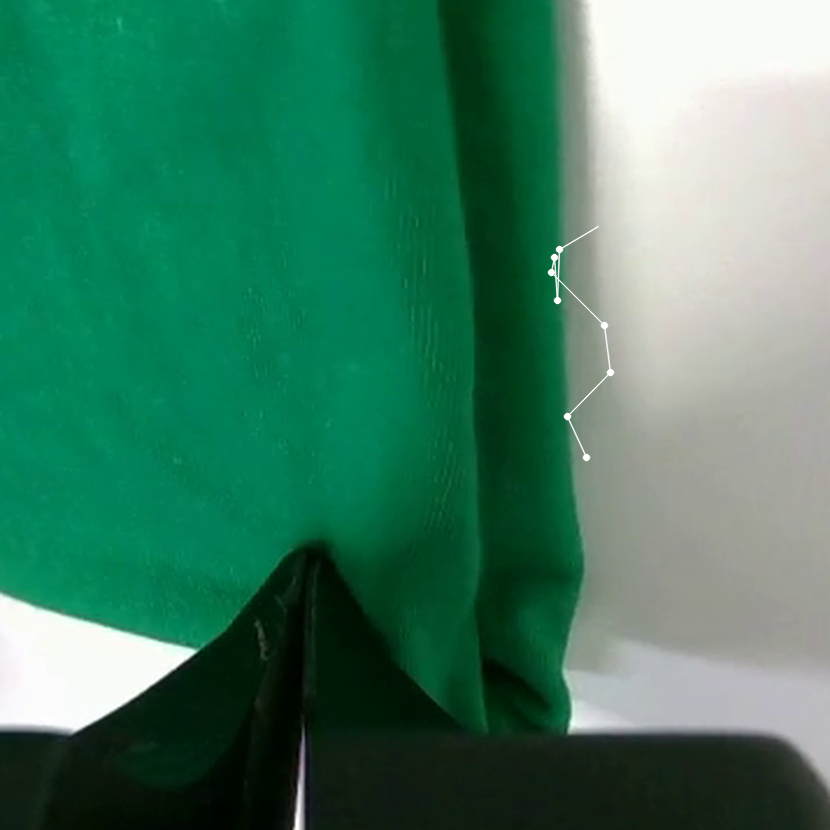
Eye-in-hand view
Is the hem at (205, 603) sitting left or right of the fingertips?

left

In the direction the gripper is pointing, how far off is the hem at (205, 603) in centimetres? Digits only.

1.0

